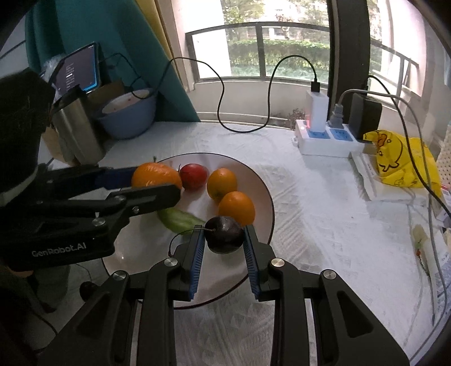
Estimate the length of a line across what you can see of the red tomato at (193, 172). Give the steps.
True span ≈ 3.0 cm
Endpoints: (191, 163), (198, 189)
Span in pixels = √((198 − 191)² + (189 − 163)²) = 27 px
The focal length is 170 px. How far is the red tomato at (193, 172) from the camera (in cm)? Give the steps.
Depth = focal length × true span ÷ span in pixels = 170 × 3.0 ÷ 27 = 18.9 cm
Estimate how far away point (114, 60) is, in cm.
33.3
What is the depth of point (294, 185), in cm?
19.4
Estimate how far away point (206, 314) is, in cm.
11.0
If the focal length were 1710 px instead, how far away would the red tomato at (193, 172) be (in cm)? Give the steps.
Depth = focal length × true span ÷ span in pixels = 1710 × 3.0 ÷ 27 = 190.0 cm
